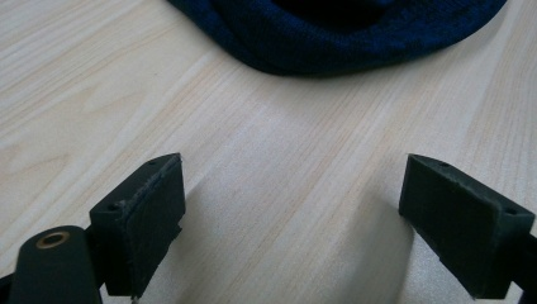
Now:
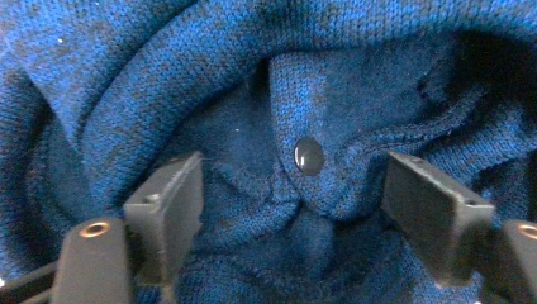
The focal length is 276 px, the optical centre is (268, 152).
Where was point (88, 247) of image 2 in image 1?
on the gripper
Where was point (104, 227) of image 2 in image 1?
on the gripper
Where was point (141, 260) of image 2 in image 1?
on the gripper
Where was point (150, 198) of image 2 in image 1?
on the gripper
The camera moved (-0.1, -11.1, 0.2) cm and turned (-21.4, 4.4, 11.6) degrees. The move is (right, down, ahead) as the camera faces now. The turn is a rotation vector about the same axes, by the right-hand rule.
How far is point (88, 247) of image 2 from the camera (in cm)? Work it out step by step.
Same point in image 1: it moves with the camera, so can't triangulate
Estimated depth ≈ 5.3 cm
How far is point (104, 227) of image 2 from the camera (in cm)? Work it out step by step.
Same point in image 1: it moves with the camera, so can't triangulate
Estimated depth ≈ 5.9 cm
